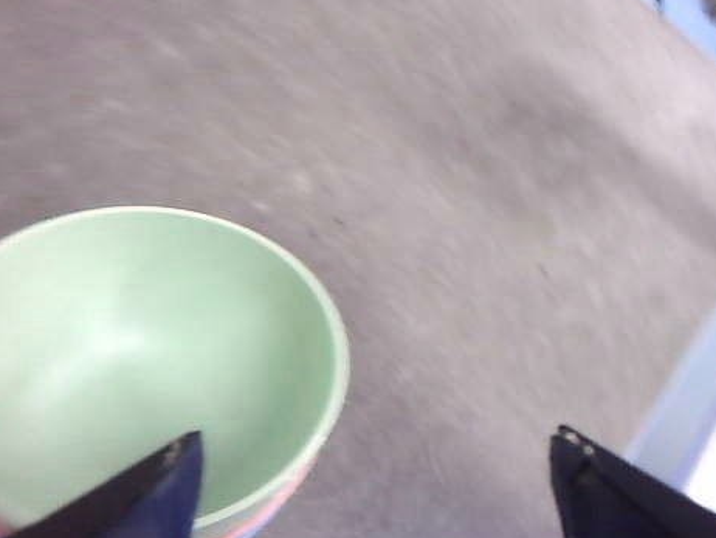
In three-dimensional space, how far apart are point (86, 251) and point (526, 400) (inches)? -> About 10.8 inches.
What's the camera's distance to point (48, 523) (inches)? -> About 3.0 inches.
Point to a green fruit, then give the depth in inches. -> No green fruit in this image.
